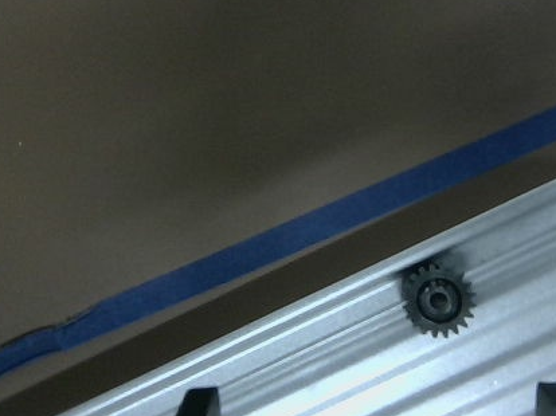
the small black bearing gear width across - 2 cm
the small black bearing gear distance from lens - 19 cm
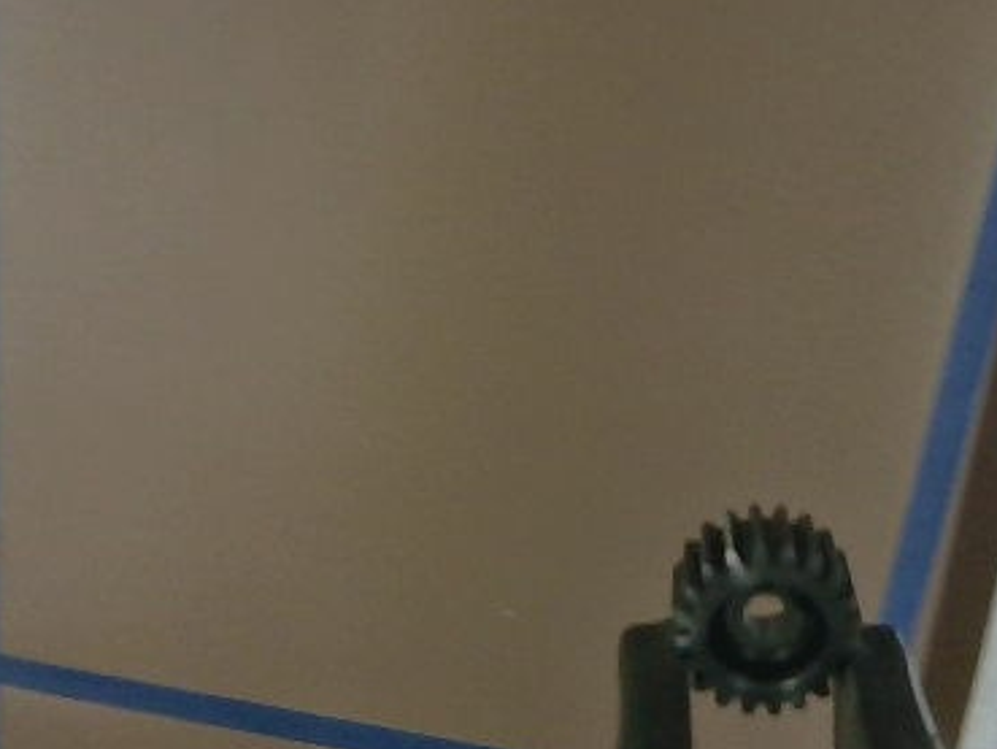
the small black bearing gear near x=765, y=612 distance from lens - 15 cm
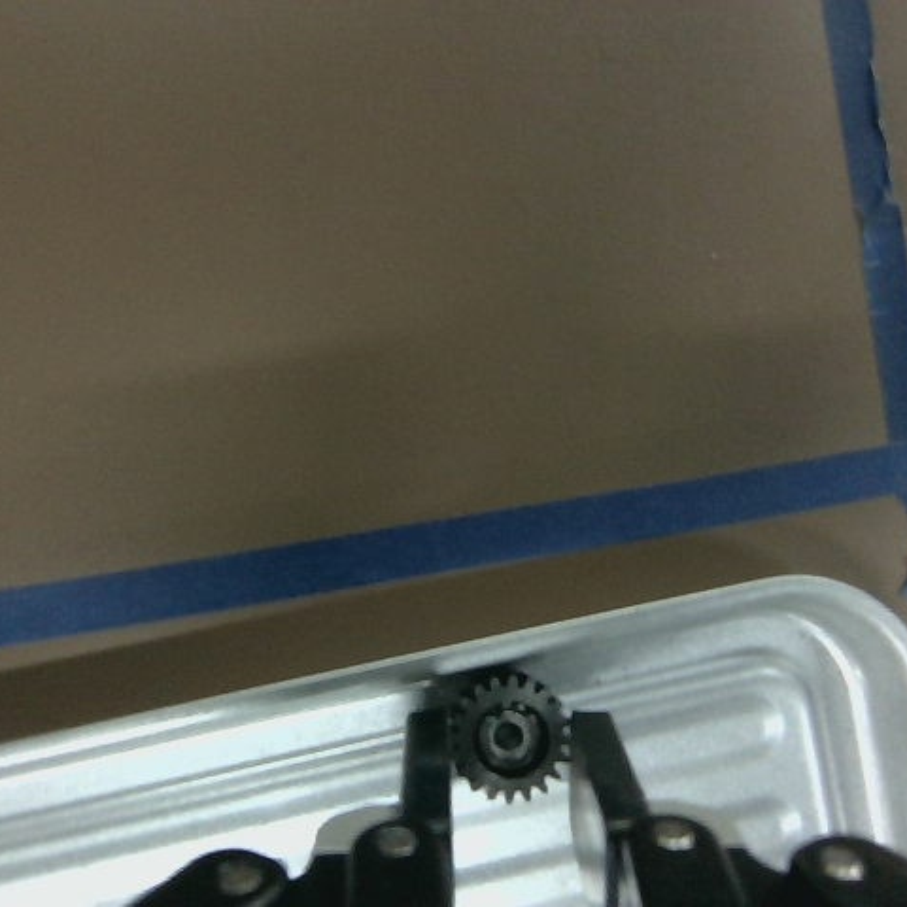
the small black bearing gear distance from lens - 15 cm
